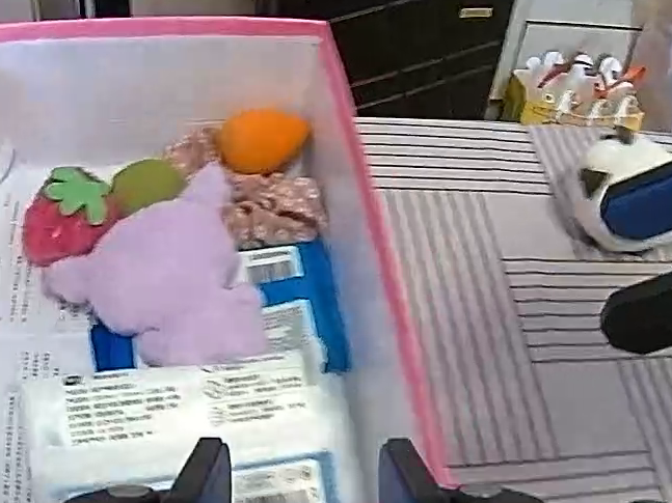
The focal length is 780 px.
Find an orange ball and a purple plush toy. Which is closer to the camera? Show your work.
Orange ball: at (254, 140), depth: about 44.4 cm
Purple plush toy: at (157, 280), depth: about 36.9 cm
Comparison: 36.9 < 44.4
Answer: purple plush toy
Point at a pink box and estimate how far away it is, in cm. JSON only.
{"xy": [42, 93], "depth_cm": 42.8}
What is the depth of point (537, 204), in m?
0.504
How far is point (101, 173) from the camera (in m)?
0.471
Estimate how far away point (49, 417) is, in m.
0.314
